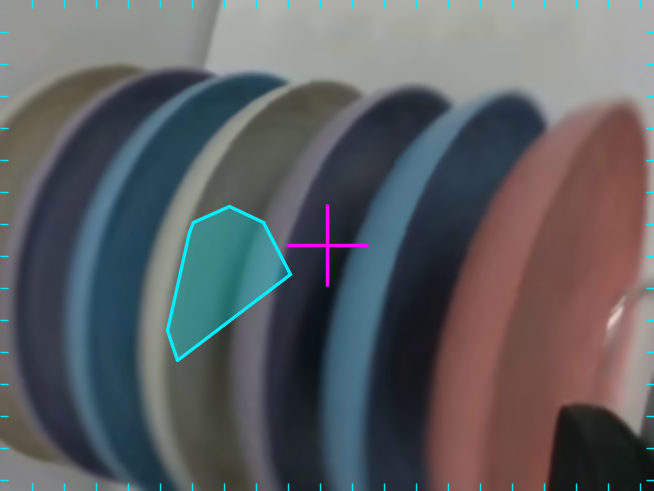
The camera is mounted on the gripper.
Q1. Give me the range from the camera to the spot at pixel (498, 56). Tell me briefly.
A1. 0.446 metres, roughly.

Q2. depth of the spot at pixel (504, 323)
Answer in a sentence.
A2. It's roughly 0.237 metres from the lens.

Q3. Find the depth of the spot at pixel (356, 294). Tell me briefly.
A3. Roughly 0.256 metres from the viewpoint.

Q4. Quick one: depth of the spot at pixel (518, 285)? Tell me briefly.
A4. 0.238 metres.

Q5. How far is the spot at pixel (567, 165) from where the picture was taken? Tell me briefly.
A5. Roughly 0.256 metres from the viewpoint.

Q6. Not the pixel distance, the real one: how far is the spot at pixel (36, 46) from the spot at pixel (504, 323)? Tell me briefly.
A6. Looks like 0.343 metres.

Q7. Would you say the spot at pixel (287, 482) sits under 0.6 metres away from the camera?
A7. yes

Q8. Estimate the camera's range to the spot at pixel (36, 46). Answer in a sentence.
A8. Its depth is about 0.466 metres.

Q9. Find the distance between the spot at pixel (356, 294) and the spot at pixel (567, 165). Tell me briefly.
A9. Close to 0.077 metres.

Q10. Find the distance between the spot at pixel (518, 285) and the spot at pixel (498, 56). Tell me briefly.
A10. ~0.240 metres

